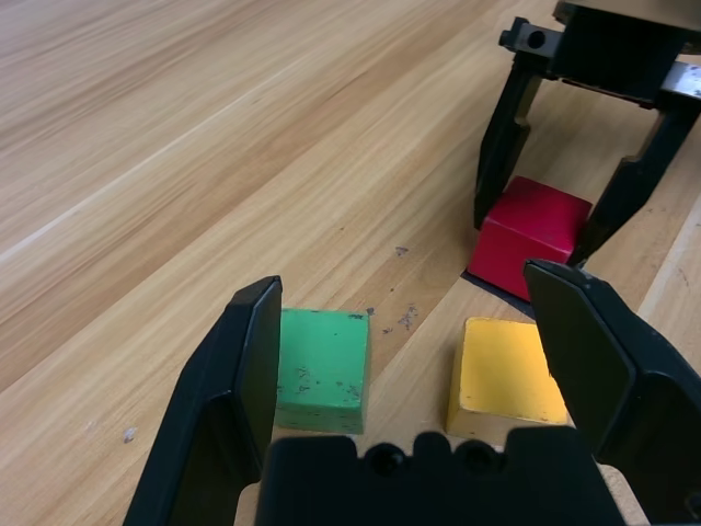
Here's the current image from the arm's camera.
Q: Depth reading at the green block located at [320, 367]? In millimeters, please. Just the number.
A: 161
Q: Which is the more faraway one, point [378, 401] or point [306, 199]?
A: point [306, 199]
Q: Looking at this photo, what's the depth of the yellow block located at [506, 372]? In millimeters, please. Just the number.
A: 162
